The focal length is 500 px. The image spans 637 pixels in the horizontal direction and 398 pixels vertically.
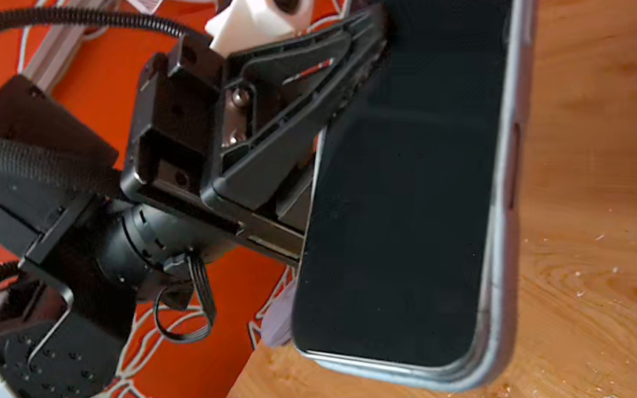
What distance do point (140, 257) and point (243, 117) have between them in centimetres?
9.3

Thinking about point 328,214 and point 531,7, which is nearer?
point 531,7

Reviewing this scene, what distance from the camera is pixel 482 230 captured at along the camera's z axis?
0.123m

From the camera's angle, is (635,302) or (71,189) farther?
(635,302)

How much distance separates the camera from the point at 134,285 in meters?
0.264

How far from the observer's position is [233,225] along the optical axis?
0.711 ft

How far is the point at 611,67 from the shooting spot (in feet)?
1.611

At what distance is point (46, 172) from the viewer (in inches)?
9.00

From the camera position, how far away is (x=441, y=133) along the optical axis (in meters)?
0.145

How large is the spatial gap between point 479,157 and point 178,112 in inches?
5.00

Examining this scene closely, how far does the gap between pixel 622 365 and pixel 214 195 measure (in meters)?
0.288

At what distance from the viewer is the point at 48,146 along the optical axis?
235mm

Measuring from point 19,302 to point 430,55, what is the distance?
0.867ft

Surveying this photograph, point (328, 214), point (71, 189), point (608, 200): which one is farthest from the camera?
point (608, 200)

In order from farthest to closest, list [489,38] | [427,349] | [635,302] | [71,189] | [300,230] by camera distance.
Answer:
[635,302] → [71,189] → [300,230] → [489,38] → [427,349]

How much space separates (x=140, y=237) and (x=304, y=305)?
121mm

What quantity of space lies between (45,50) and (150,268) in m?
0.497

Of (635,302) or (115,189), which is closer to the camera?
(115,189)

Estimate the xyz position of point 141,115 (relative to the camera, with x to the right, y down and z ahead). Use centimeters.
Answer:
(-7.1, -3.0, 20.3)

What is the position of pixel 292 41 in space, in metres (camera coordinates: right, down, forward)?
(-0.011, -0.056, 0.205)

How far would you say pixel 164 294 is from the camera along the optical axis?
0.271 metres

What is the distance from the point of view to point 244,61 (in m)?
0.221

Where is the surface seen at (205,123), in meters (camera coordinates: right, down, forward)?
(-0.048, -0.028, 0.213)
